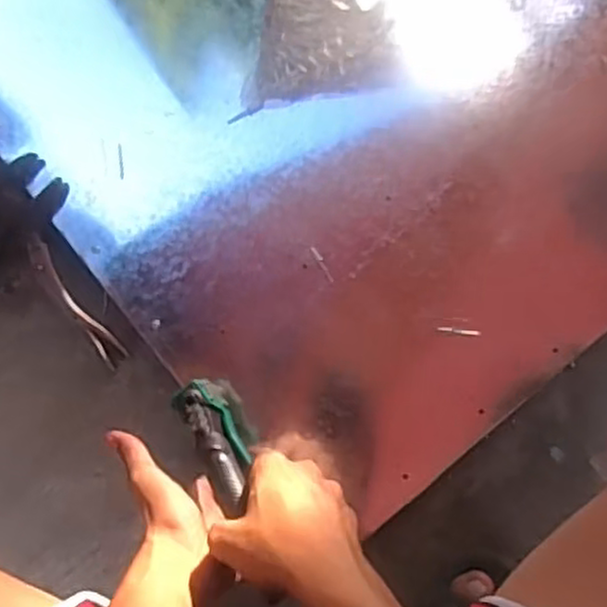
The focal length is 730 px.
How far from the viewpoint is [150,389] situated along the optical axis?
70.0 centimetres

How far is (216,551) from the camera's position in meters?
0.46

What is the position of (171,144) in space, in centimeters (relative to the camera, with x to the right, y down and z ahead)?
(-12.7, -15.3, 69.0)

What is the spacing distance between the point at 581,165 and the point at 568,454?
26.9 cm

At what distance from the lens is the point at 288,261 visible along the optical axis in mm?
674

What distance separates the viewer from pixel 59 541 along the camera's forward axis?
68.0cm

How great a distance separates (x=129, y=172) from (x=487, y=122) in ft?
1.12

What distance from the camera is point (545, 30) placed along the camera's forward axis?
0.69 meters

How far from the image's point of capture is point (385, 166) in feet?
2.25

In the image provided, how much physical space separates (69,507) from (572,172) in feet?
1.86

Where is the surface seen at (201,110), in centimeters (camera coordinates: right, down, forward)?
(-9.9, -18.7, 69.4)

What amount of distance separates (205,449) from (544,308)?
33.2cm

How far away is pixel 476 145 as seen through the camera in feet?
2.24

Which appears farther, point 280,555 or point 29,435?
point 29,435

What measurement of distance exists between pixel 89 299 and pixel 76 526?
214 millimetres

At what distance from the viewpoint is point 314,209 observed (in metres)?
0.68

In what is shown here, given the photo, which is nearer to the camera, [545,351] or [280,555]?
[280,555]

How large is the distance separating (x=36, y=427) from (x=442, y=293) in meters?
0.41

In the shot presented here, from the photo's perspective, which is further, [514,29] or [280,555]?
[514,29]

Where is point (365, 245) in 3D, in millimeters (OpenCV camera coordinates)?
(57, -54, 675)

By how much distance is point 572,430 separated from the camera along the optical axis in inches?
27.34
